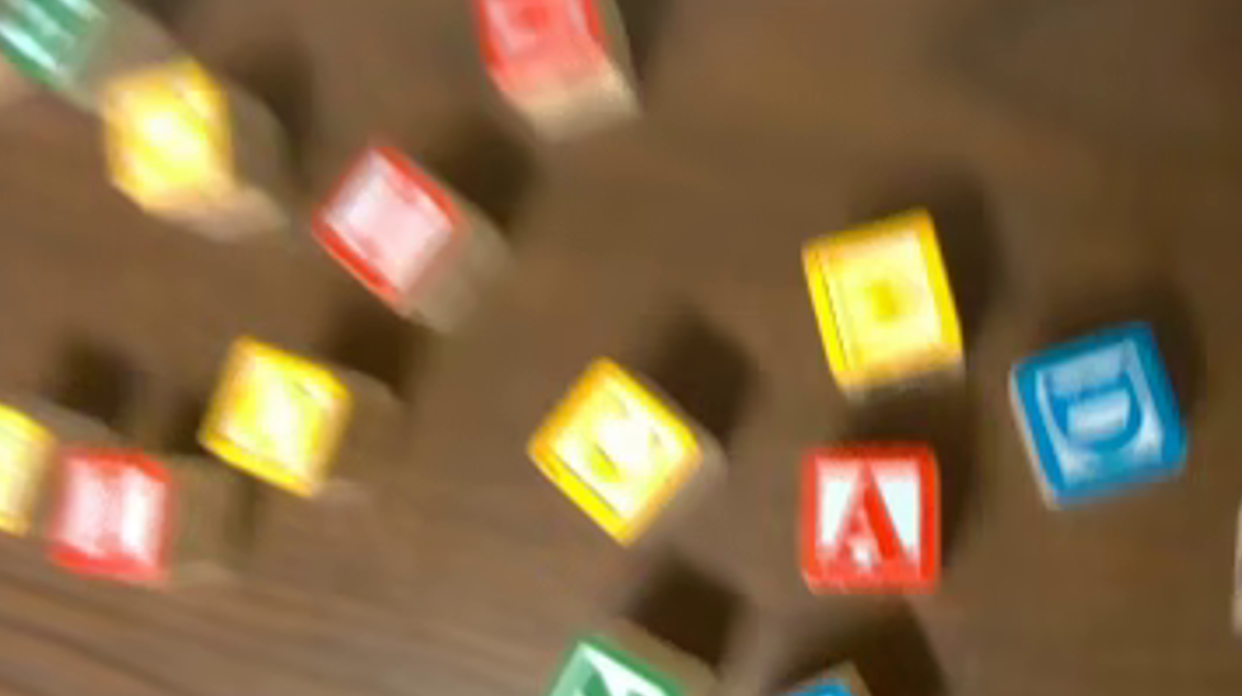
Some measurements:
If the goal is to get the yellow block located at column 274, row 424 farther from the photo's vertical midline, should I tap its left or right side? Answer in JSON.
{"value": "right"}
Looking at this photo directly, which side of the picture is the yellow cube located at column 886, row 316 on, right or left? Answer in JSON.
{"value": "right"}
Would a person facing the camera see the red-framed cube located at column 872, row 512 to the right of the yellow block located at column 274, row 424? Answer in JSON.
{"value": "no"}
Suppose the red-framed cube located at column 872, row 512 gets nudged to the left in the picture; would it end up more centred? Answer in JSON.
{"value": "yes"}
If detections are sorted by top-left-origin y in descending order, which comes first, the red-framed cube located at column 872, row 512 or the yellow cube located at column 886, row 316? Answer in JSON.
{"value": "the red-framed cube"}
